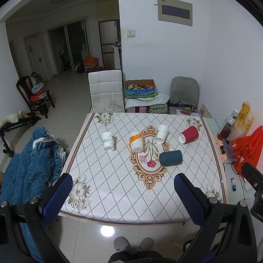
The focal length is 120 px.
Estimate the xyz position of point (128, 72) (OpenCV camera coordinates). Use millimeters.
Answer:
(-34, -729, 1398)

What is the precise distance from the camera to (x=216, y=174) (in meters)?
0.549

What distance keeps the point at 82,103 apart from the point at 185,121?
82.99 inches

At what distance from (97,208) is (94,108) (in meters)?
1.236

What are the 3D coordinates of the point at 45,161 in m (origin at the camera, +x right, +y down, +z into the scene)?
(-0.731, 0.249, 0.849)

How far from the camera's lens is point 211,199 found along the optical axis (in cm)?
6.8

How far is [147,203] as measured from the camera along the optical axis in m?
0.469

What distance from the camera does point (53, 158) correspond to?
976mm

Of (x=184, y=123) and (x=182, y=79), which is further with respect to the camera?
(x=182, y=79)

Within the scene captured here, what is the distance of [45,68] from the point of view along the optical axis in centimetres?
331.9

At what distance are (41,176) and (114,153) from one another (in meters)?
0.717

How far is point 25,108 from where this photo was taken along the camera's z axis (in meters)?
1.754

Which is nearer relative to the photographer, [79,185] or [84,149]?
[79,185]

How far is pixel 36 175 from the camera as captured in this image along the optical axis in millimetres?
765

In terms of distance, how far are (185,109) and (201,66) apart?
608 mm

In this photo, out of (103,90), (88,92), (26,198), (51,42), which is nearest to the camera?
(26,198)

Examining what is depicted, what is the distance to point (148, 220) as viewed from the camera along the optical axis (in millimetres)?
416
